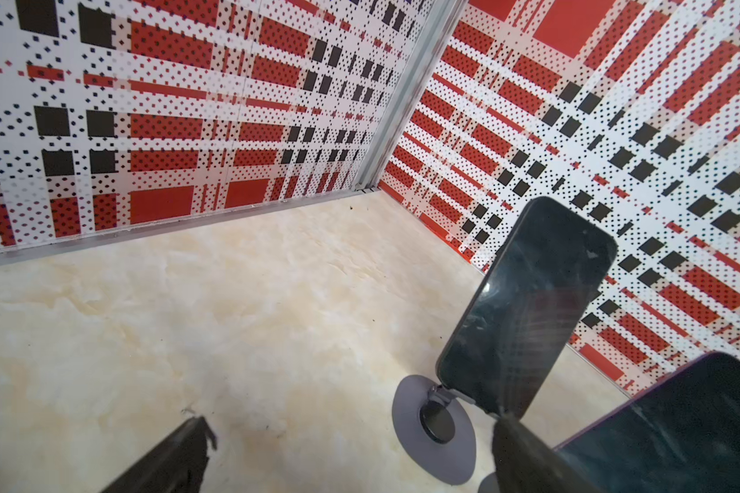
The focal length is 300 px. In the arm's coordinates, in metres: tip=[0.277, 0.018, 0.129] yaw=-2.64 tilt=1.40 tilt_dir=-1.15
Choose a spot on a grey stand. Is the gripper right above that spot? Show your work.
Grey stand: pixel (434, 429)
Going straight down, the gripper lands: below the picture
Offset right in the picture ≈ 0.137 m
Offset up in the picture ≈ 0.081 m
Picture right, in the arm's axes = (cos(yaw), sin(yaw)) = (cos(-2.64), sin(-2.64)) = (-0.877, -0.481)
Picture up, in the arm's axes = (-sin(yaw), cos(yaw)) = (0.481, -0.877)
Move = offset right × picture right + offset up × picture up = 0.137 × (-0.877, -0.481) + 0.081 × (0.481, -0.877) = (-0.081, -0.137) m
Target = tip + move = (0.277, 0.018) + (-0.081, -0.137) = (0.196, -0.119) m
Distance to move = √((-0.081)² + (-0.137)²) = 0.159 m
Lined up (within 0.02 m)? 0.159 ≥ 0.02, so no
